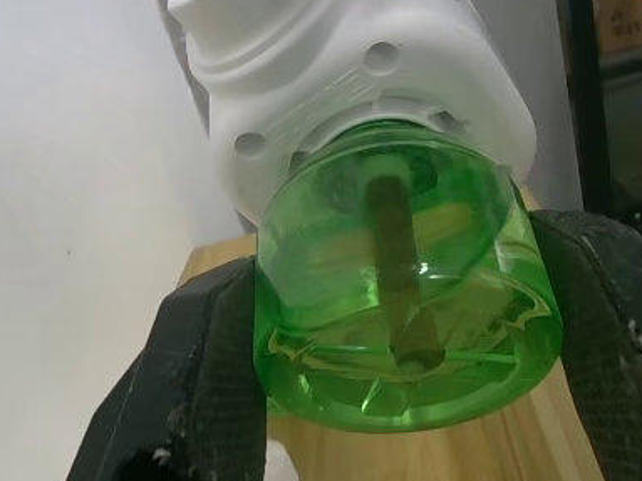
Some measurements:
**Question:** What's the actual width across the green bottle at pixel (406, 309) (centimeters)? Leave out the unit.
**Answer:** 4.0

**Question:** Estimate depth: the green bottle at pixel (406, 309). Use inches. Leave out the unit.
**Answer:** 3.4

